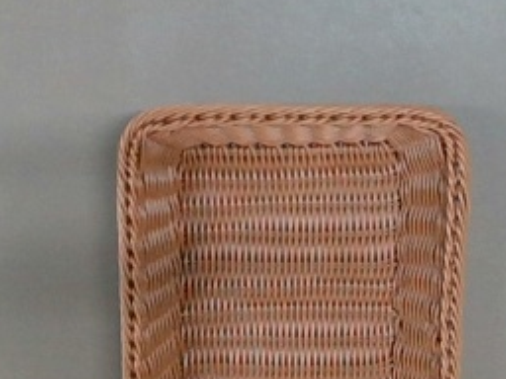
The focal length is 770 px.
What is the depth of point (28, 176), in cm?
58.5
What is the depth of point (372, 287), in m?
0.597
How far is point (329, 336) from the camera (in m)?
0.602
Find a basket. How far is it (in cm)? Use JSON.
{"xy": [293, 235], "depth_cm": 59.1}
